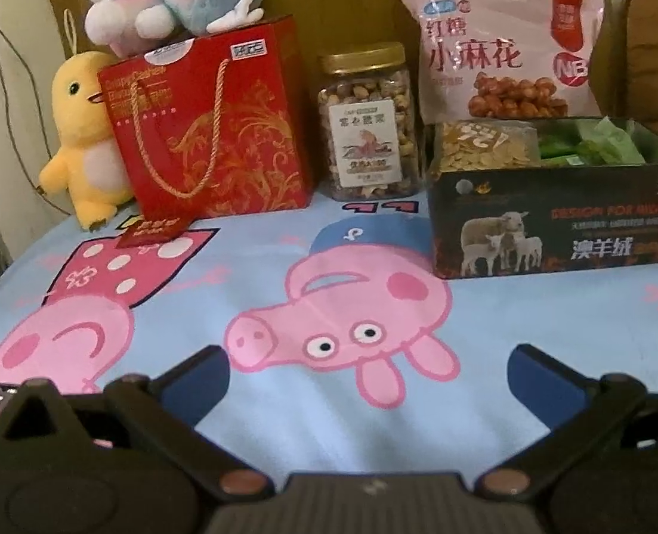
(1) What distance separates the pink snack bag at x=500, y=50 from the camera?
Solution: 0.382 m
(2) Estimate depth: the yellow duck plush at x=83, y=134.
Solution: 0.445 m
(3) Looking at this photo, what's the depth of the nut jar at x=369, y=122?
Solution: 0.401 m
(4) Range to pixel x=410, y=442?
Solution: 0.208 m
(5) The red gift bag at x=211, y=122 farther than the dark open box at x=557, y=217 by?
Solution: 0.147 m
